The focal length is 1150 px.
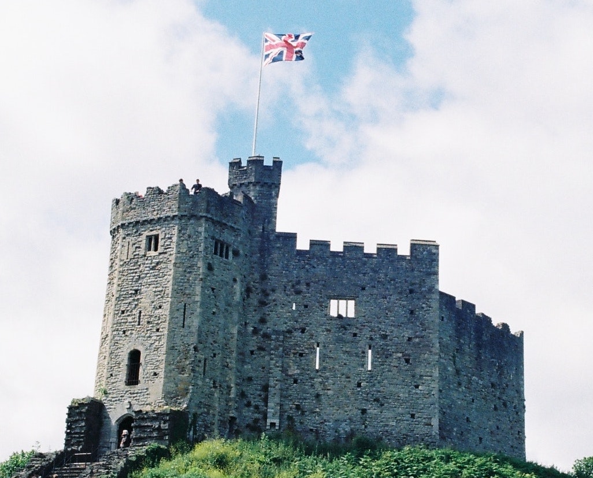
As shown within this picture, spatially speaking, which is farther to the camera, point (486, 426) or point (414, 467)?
point (486, 426)

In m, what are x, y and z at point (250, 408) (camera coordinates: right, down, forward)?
(-1.79, 6.60, 44.75)

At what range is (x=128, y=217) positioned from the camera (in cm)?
4578

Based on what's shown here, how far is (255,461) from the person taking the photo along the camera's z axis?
131 feet

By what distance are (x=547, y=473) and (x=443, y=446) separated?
4.29m

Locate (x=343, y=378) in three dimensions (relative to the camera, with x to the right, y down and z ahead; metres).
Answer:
(1.89, 5.61, 46.03)

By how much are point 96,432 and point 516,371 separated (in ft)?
65.3

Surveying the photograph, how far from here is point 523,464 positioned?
4409cm

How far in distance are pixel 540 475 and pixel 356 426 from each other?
287 inches

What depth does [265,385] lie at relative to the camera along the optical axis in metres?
45.3

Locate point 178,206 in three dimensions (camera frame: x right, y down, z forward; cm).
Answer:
(-462, -126, 4488)

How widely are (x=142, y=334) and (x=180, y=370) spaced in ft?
7.20

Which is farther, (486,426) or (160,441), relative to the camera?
(486,426)

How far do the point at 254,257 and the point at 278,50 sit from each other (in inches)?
355

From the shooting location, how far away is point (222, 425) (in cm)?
4338

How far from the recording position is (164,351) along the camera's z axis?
42.8 meters

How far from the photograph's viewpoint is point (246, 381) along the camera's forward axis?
4516cm

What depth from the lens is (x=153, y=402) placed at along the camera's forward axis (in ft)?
139

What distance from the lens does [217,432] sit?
4288 centimetres

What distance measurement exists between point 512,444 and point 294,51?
19670mm
